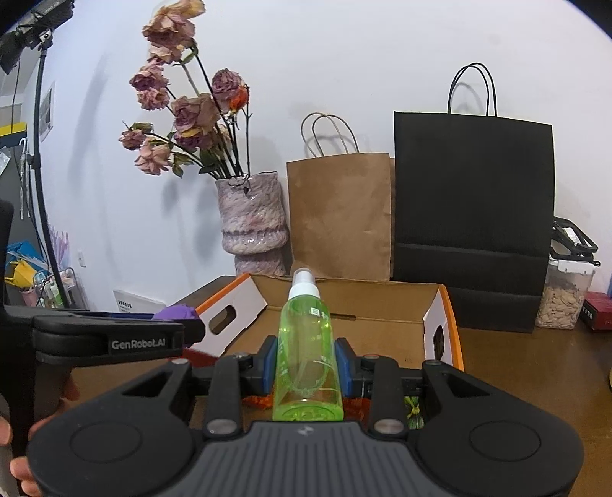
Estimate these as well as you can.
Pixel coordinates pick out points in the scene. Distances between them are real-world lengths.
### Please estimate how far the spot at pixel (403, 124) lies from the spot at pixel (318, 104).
211 mm

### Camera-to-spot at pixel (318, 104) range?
481 mm

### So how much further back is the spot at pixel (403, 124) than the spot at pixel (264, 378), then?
259 mm

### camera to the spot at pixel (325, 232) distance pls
504 mm

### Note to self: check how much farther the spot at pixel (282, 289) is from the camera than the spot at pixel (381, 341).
95 mm

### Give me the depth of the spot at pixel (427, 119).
335 mm

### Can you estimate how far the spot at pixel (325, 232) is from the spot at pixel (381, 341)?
219 mm

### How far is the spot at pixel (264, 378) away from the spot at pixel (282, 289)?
395 mm

